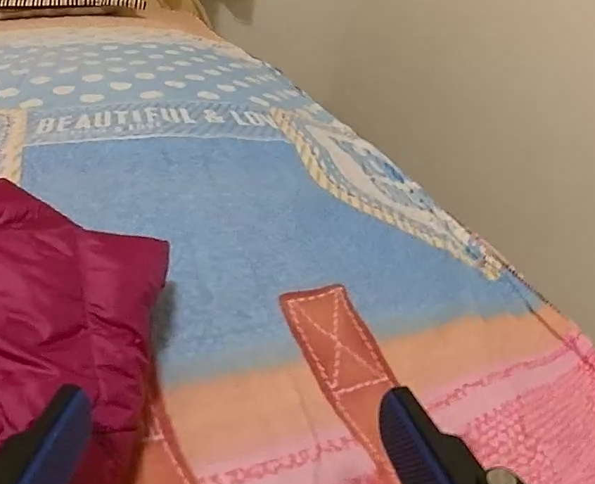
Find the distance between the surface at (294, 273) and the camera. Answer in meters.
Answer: Roughly 0.272 m.
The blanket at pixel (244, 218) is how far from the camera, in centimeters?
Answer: I'd estimate 30.8 cm.
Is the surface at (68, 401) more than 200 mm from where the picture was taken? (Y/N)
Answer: N
